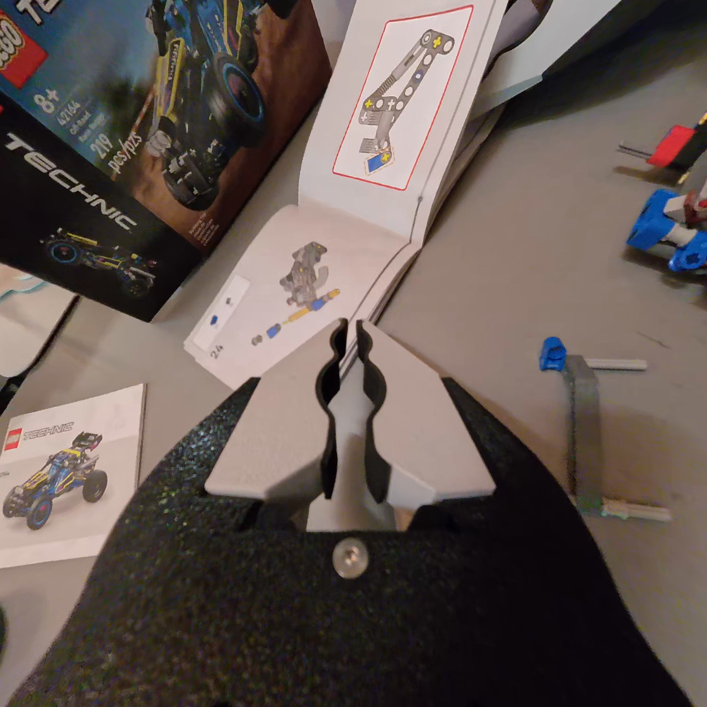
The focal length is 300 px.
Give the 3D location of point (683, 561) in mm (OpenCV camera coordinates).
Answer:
(123, 77, 110)

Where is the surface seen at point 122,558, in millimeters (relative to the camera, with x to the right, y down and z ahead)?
(-41, 37, 53)

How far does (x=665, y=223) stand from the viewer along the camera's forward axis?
0.400 feet

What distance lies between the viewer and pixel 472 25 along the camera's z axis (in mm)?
152

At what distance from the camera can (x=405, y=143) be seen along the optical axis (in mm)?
173

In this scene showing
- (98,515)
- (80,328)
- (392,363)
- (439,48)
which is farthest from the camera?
(80,328)

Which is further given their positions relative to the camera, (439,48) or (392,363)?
(439,48)

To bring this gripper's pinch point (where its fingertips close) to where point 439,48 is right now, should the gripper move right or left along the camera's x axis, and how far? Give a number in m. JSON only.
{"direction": "right", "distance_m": 0.047}

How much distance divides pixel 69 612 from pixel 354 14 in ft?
1.335

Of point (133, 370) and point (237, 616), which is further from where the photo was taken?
point (133, 370)

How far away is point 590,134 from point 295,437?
0.235 metres

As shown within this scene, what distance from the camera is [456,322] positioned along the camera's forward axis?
16.3 centimetres

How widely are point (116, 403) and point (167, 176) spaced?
0.160m

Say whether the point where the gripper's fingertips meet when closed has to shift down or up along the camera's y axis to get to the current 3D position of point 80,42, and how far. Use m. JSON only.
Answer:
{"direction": "up", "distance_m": 0.128}

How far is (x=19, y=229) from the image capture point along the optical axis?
0.150m

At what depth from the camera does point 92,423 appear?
0.215 meters

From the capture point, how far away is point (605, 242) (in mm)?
153

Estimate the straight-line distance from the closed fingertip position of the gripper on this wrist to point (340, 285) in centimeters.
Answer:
4.1

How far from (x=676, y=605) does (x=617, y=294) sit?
126mm

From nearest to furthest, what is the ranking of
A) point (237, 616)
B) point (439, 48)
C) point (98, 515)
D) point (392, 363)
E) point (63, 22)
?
1. point (237, 616)
2. point (392, 363)
3. point (63, 22)
4. point (439, 48)
5. point (98, 515)

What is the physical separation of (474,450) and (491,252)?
5.33 inches

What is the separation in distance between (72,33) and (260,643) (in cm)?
23.5

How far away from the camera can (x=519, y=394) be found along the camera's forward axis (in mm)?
143

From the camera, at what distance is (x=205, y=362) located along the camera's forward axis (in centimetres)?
20.5

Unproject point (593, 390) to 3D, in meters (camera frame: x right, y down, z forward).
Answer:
(0.098, 0.015, 0.121)

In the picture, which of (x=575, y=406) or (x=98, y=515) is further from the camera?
(x=98, y=515)

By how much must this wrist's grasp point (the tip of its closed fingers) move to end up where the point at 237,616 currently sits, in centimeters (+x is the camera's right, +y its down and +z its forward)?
(-1.7, 5.3, -10.9)
